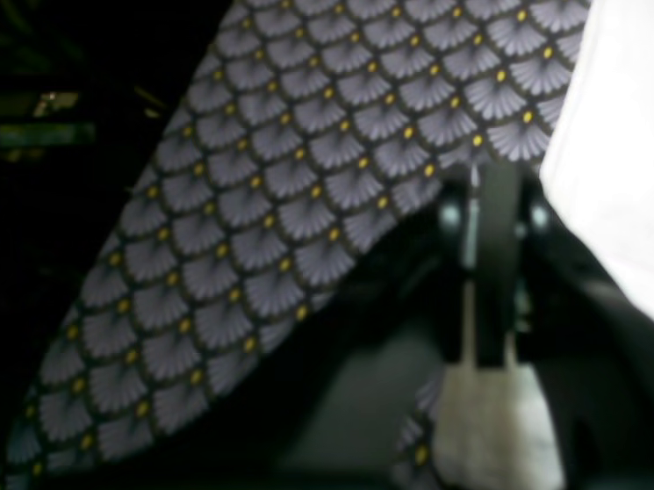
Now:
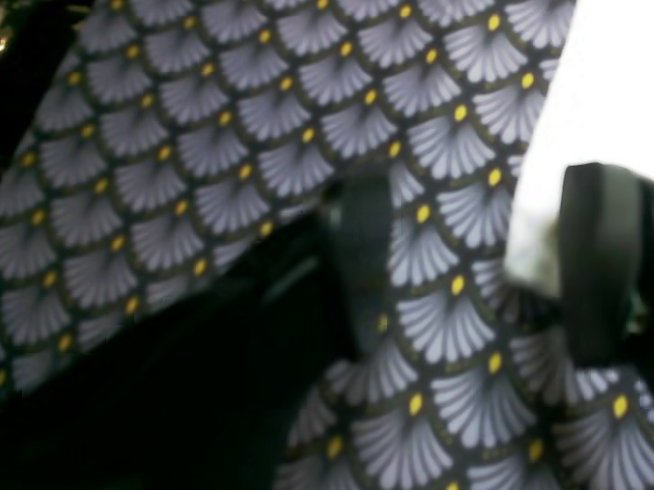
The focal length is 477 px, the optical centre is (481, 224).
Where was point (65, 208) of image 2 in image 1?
[144, 298]
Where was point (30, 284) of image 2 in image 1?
[114, 361]
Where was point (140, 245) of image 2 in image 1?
[201, 328]
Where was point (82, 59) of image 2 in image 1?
[157, 172]
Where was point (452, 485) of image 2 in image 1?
out of view
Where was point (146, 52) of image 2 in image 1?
[207, 167]
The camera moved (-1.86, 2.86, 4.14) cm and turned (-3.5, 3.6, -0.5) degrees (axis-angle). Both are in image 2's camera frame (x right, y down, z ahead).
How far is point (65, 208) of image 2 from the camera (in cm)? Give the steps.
In image 1: (144, 298)
Lens distortion: small
With the camera's turn undone = (144, 298) rotated by (3.5, -3.6, 0.5) degrees = (99, 268)
Shift in y = 268 - 208 = 60 px
Pixels from centre = 268 - 224 = 44 px
Depth = (focal length * move down - pixels from centre * move ahead) / shift = (477 * 2.86 - 44 * 4.14) / 60 = (1364.22 - 182.16) / 60 = 1182.06 / 60 = 19.7 cm
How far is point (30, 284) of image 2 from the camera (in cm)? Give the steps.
In image 1: (114, 361)
Lens distortion: too large to triangulate
Estimated depth ~ 18.9 cm
